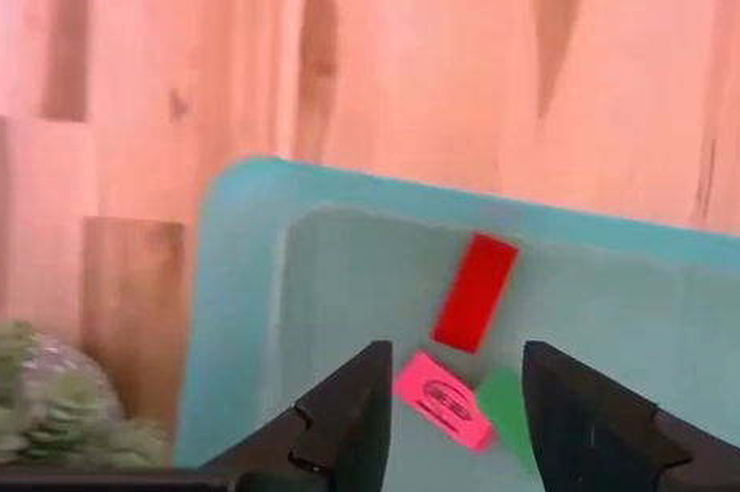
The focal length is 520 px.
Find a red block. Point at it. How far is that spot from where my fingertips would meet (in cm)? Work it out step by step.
Where the fingertips would meet: at (467, 368), depth ≈ 11.0 cm
Red block: at (475, 293), depth ≈ 22.4 cm
Forward = object depth − fingertip depth = 22.4 − 11.0 = 11.4 cm
Right of the fingertips ≈ 1.4 cm
Down from the fingertips ≈ -1.3 cm
Distance = √(forward² + right² + down²) = √(11.4² + 1.4² + (-1.3)²) = 11.6 cm
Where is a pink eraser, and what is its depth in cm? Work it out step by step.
Position in the image: (441, 396)
Edges: (402, 367), (492, 436)
Apparent size = √((492 − 402)² + (436 − 367)²) = 113 px
Real size ≈ 5.1 cm
Distance = focal length × real size / apparent size = 520 × 5.1 / 113 = 23.5 cm
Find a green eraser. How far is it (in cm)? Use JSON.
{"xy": [509, 409], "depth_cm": 22.2}
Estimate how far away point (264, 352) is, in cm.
23.5
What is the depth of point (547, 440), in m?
0.091
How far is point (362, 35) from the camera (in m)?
0.227
